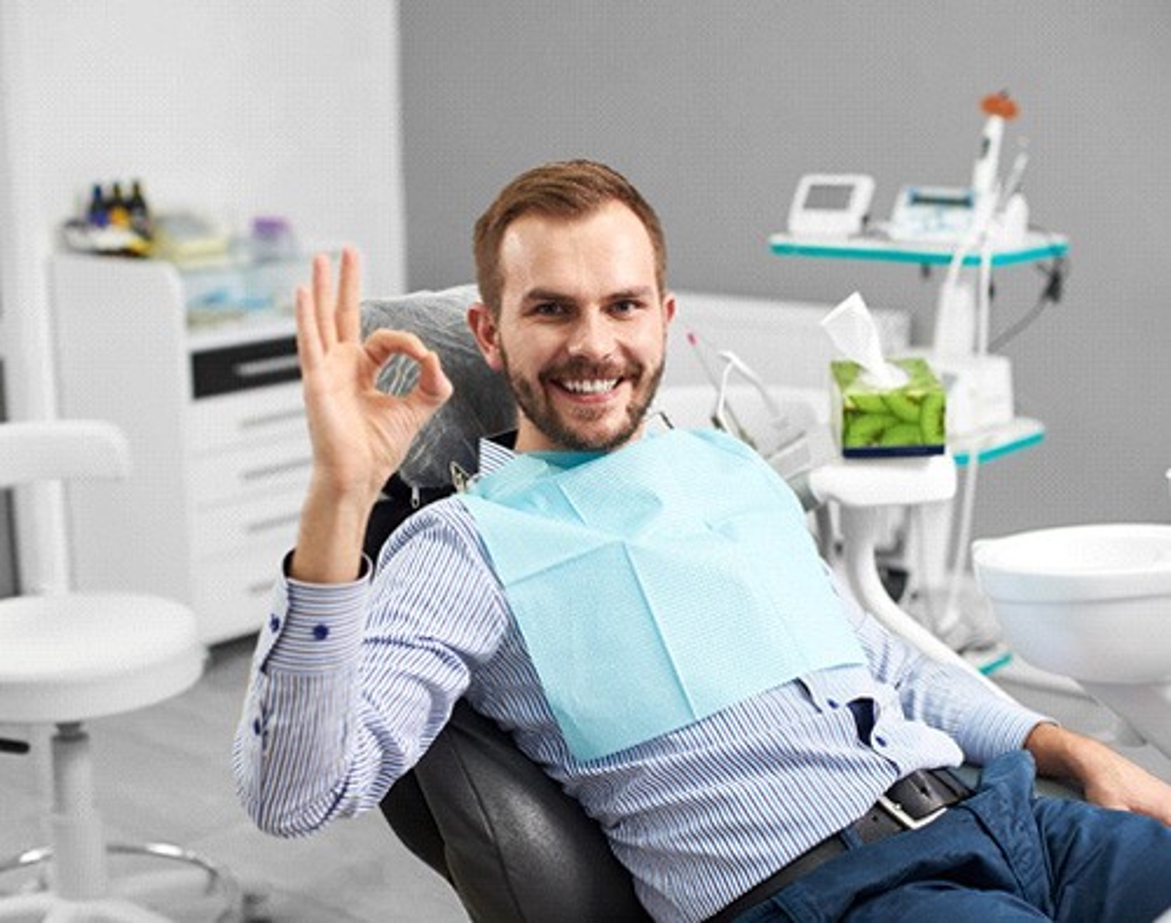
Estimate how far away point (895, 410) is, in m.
2.377
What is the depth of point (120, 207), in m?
3.816
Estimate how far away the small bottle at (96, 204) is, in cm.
379.0
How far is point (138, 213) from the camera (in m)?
3.844
